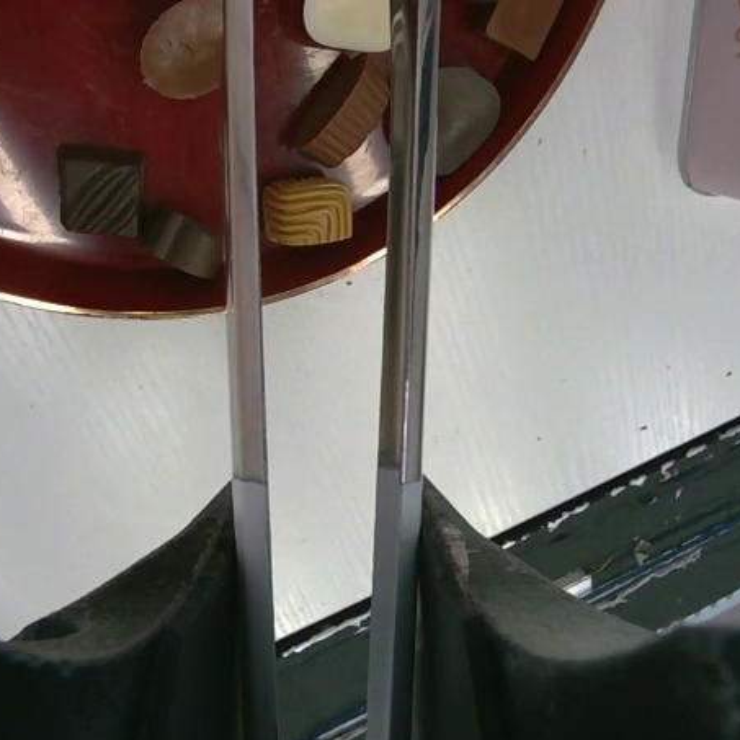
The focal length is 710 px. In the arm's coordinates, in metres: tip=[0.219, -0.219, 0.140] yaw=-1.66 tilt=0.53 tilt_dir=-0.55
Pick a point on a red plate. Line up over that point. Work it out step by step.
Red plate: pixel (13, 74)
Spot straight below the gripper: (243, 309)
Offset right in the image ≈ -0.067 m
Offset up in the image ≈ 0.081 m
Image right, in the arm's axes = (cos(yaw), sin(yaw)) = (cos(-1.66), sin(-1.66)) = (-0.089, -0.996)
Image up, in the arm's axes = (-sin(yaw), cos(yaw)) = (0.996, -0.089)
Move = offset right × image right + offset up × image up = -0.067 × (-0.089, -0.996) + 0.081 × (0.996, -0.089) = (0.087, 0.060) m
Goal = tip + move = (0.219, -0.219) + (0.087, 0.060) = (0.306, -0.159) m
Distance to move = √(0.087² + 0.060²) = 0.106 m
Lined up to begin with (within 0.02 m)? 0.106 ≥ 0.02, so no
